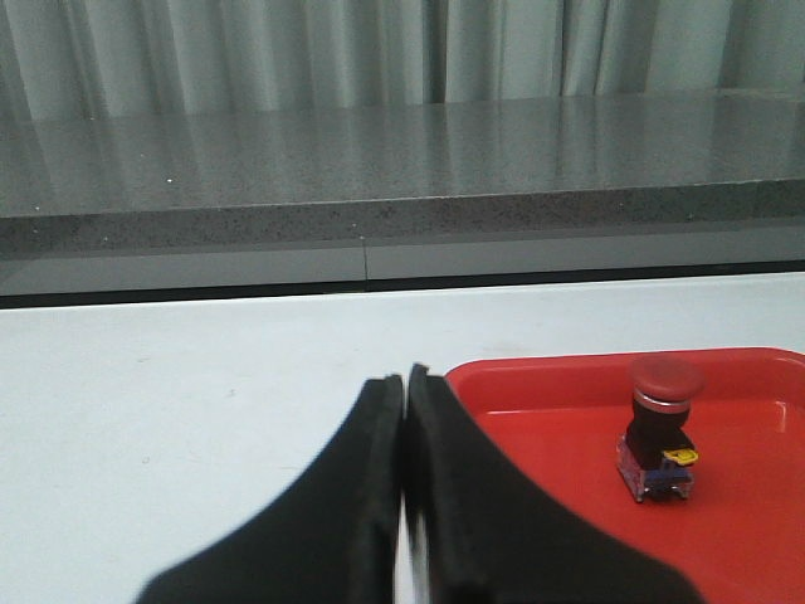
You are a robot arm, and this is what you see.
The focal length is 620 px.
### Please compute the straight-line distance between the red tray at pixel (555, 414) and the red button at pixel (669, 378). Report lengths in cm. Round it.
11 cm

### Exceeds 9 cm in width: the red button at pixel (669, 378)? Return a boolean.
False

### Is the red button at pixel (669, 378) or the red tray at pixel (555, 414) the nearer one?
The red button

